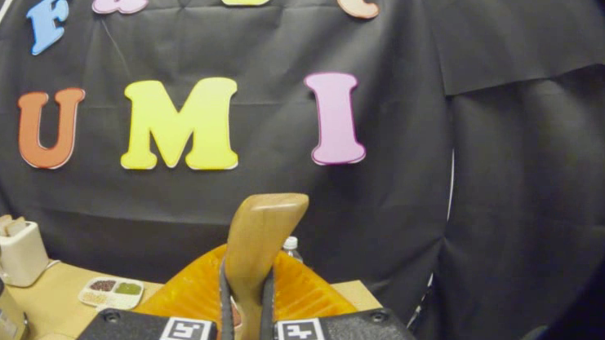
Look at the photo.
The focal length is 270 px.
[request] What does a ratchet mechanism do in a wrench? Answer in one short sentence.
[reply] It lets the wrench turn a fastener in one direction while swinging back freely in the other.
[request] Say the depth of the wooden spoon seen at column 257, row 247. Report lengths in millimetres. Tell me briefly.
[reply] Roughly 102 mm from the viewpoint.
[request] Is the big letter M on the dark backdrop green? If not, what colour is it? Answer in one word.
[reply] Yellow
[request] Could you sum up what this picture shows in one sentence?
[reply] A gripper holds a wooden object over a table with an orange item and a tray of small contents, in front of a black cloth backdrop decorated with colourful letters.
[request] Please determine whether the point at column 122, row 213 is closer to the camera than the point at column 273, row 33.
[reply] Yes.
[request] How far off is the point at column 446, row 111 from the wooden spoon seen at column 257, row 247? Report lengths in millimetres. Tell me briefly.
[reply] My estimate is 976 mm.
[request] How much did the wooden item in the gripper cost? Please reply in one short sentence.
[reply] I can't tell its price from a photo.
